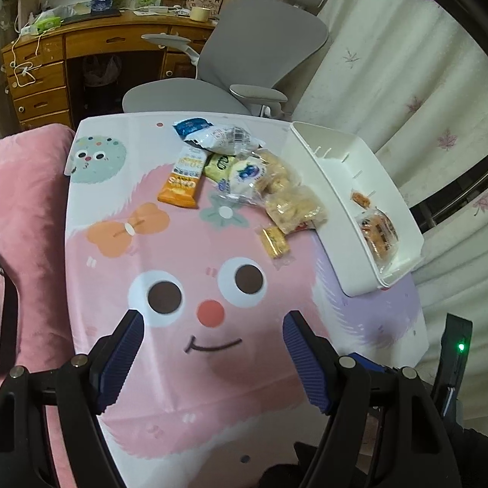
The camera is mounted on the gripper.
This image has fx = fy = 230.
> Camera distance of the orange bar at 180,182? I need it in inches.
12.5
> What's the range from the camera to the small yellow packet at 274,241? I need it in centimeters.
31.7
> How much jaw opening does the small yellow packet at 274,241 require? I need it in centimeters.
3.4
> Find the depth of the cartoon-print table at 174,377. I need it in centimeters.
23.4
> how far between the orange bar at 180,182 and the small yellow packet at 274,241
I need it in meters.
0.155
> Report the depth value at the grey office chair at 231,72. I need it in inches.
27.9
